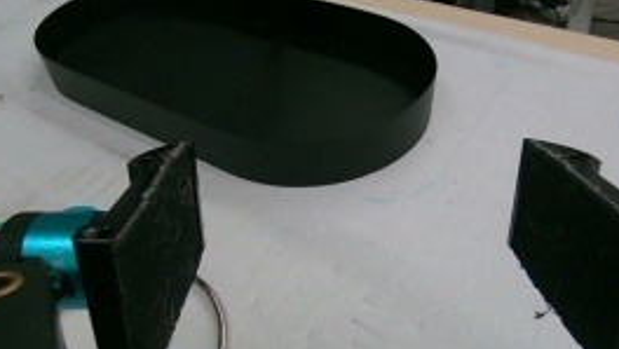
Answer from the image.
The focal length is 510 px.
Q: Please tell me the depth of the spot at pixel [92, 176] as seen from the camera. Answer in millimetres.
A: Relative to the camera, the spot at pixel [92, 176] sits at a depth of 287 mm.
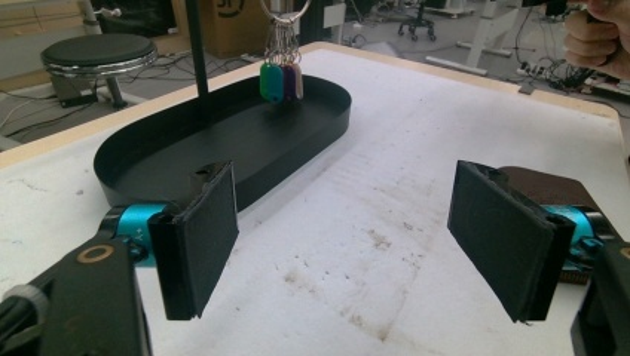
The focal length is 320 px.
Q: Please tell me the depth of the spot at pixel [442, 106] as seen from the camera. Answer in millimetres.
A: Relative to the camera, the spot at pixel [442, 106] sits at a depth of 459 mm.
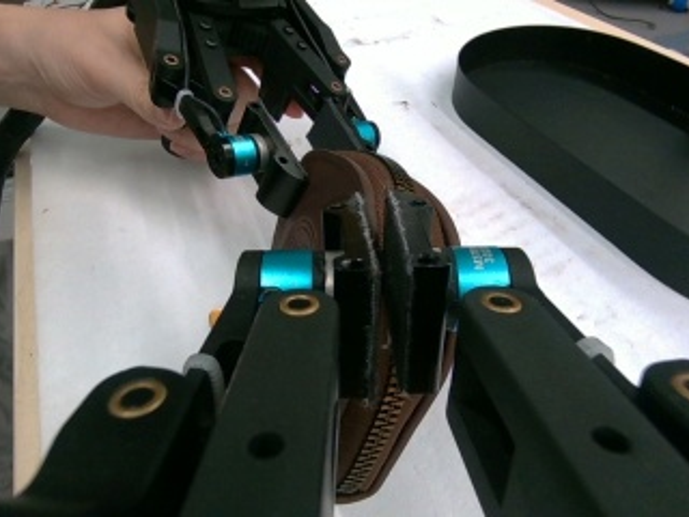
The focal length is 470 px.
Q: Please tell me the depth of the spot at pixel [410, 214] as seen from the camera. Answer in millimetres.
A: Relative to the camera, the spot at pixel [410, 214] sits at a depth of 100 mm.
